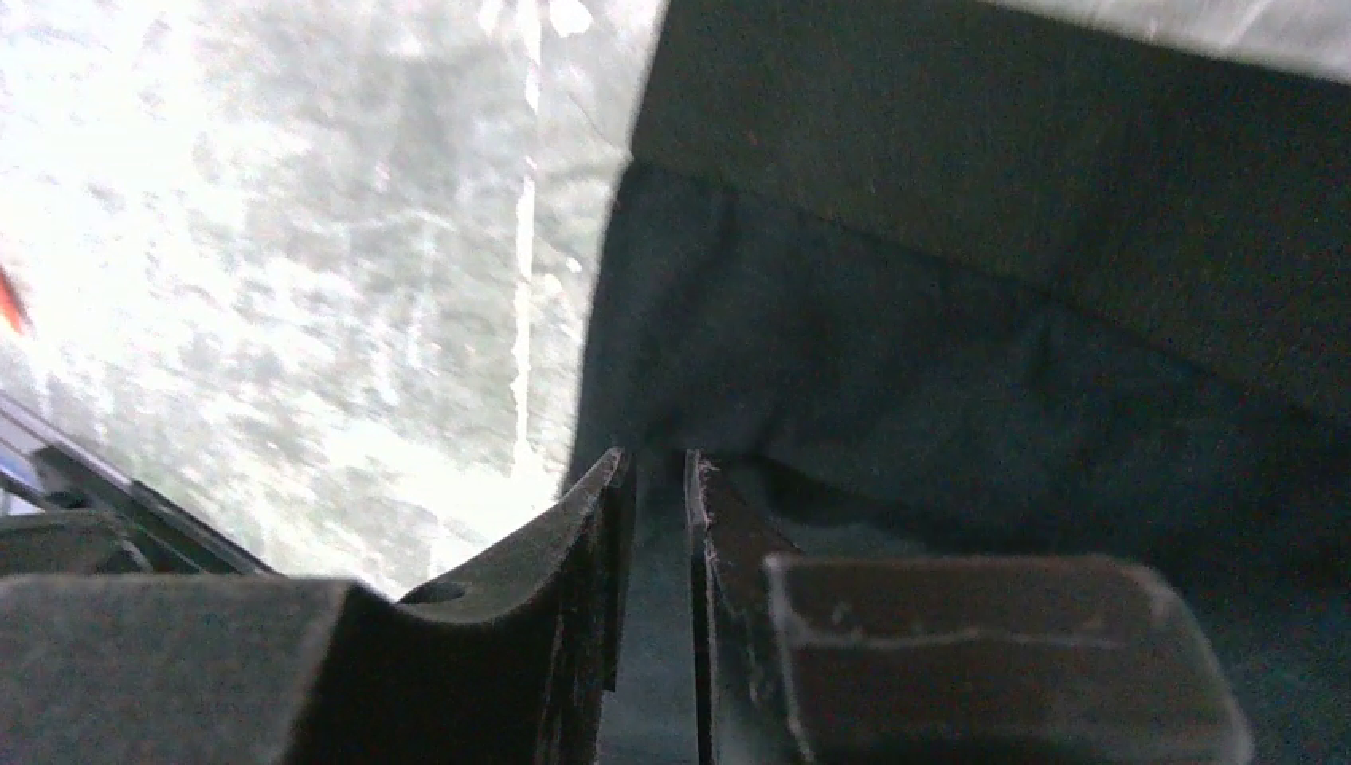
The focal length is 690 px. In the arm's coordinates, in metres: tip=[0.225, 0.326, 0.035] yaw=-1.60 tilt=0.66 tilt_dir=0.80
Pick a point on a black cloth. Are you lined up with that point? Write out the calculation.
Black cloth: at (945, 402)
Spot straight below the gripper: (685, 445)
Gap right in the image ~ 0.052 m
Gap up in the image ~ 0.023 m
Image right, in the arm's axes = (cos(yaw), sin(yaw)) = (cos(-1.60), sin(-1.60)) = (-0.029, -1.000)
Image up, in the arm's axes = (-sin(yaw), cos(yaw)) = (1.000, -0.029)
Move = gap right * image right + gap up * image up = 0.052 * (-0.029, -1.000) + 0.023 * (1.000, -0.029) = (0.021, -0.053) m
Goal = tip + move = (0.225, 0.326) + (0.021, -0.053) = (0.246, 0.273) m
Distance to move = sqrt(0.021**2 + (-0.053)**2) = 0.057 m
Lined up (within 0.02 m)? 0.057 >= 0.02, so no
